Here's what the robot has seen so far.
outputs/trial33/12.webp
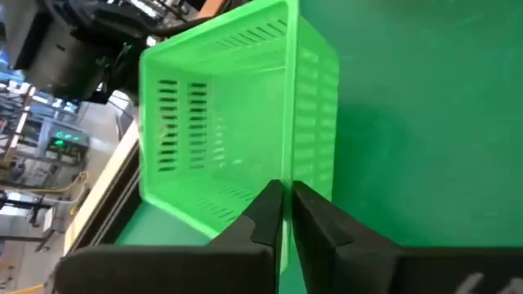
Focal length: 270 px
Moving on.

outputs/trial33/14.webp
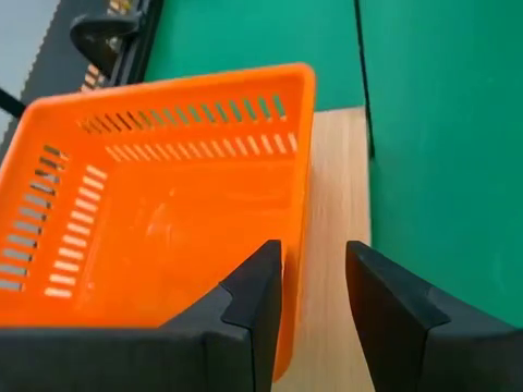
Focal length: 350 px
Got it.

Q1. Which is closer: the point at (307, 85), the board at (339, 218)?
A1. The point at (307, 85)

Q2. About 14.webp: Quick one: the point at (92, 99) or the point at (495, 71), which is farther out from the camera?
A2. The point at (495, 71)

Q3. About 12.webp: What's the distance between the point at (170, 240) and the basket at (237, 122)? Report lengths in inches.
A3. Approx. 5.5 inches

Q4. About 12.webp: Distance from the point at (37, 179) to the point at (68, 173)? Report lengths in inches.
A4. Approx. 12.9 inches

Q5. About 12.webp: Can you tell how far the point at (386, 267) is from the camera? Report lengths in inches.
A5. Approx. 1.5 inches

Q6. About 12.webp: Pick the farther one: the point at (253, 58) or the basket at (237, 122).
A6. The basket at (237, 122)

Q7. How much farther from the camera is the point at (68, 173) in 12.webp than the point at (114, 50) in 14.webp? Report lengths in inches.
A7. 127.1 inches

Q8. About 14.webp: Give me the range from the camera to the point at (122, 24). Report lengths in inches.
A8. Approx. 12.7 inches

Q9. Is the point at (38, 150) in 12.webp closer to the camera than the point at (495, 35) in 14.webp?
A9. No

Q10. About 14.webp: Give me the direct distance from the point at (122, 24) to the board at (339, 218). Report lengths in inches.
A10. Approx. 11.0 inches

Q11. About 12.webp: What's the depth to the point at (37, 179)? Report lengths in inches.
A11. Approx. 132.1 inches

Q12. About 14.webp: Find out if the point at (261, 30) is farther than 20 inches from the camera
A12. No

